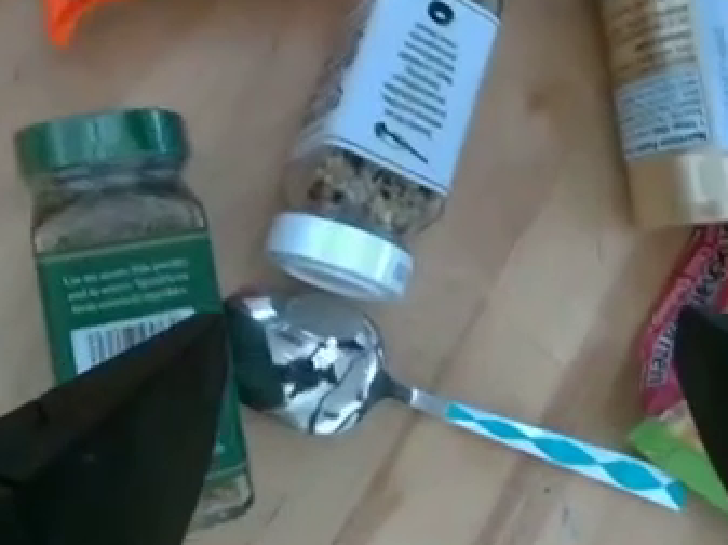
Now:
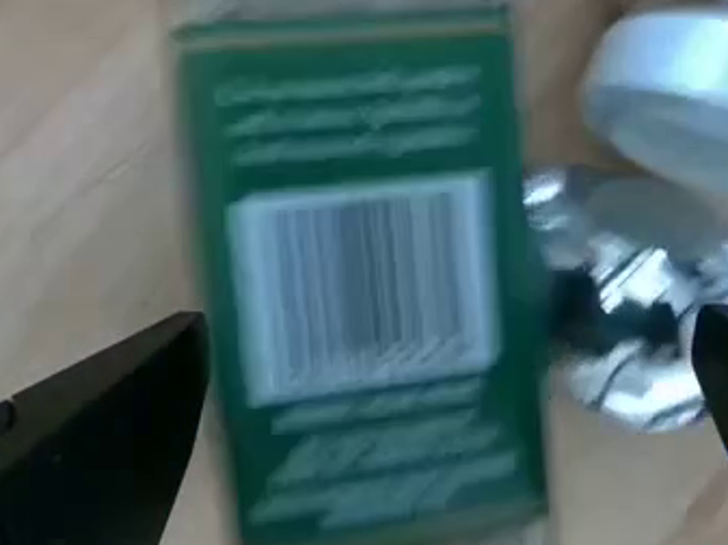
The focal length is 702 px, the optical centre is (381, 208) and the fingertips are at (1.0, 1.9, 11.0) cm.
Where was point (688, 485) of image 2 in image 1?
[368, 468]
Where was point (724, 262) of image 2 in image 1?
[366, 336]
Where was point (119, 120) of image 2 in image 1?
out of view
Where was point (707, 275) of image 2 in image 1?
[358, 343]
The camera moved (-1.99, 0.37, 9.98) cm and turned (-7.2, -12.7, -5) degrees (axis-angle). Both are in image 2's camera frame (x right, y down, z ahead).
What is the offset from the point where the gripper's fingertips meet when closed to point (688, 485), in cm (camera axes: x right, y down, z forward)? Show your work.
In image 1: (368, 468)
Lens distortion: small
With the camera's turn undone = (368, 468) rotated by (7.2, 12.7, 5) degrees = (504, 380)
Parallax in x = 504 - 688 = -184 px
Pixels from centre = 504 - 381 = 123 px
Depth = (focal length * move right - pixels from centre * move ahead) / parallax = (702 * (-1.99) - 123 * 9.98) / (-184) = (-1396.98 - 1227.54) / (-184) = -2624.52 / (-184) = 14.3 cm
Right of the camera = (x - centre x) * depth / focal length = (688 - 381) * 14.3 / 702 = 6.3 cm
Down from the camera = (y - centre y) * depth / focal length = (485 - 208) * 14.3 / 702 = 5.6 cm
From the fingertips = (right, down, depth) - fingertips = (6.3, 5.6, 14.3) - (1.0, 1.9, 11.0) = (5.3, 3.7, 3.3) cm
Is that point where the fingertips would close? no
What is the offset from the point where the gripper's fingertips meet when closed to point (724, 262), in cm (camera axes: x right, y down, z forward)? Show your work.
In image 1: (366, 336)
Lens distortion: small
With the camera's turn undone = (366, 336) rotated by (7.2, 12.7, 5) degrees = (515, 253)
Parallax in x = 515 - 724 = -209 px
Pixels from centre = 515 - 381 = 134 px
Depth = (focal length * move right - pixels from centre * move ahead) / parallax = (702 * (-1.99) - 134 * 9.98) / (-209) = (-1396.98 - 1337.32) / (-209) = -2734.3 / (-209) = 13.1 cm
Right of the camera = (x - centre x) * depth / focal length = (724 - 381) * 13.1 / 702 = 6.4 cm
Down from the camera = (y - centre y) * depth / focal length = (262 - 208) * 13.1 / 702 = 1.0 cm
From the fingertips = (right, down, depth) - fingertips = (6.4, 1.0, 13.1) - (1.0, 1.9, 11.0) = (5.4, -0.9, 2.1) cm
Is that point where the fingertips would close? no
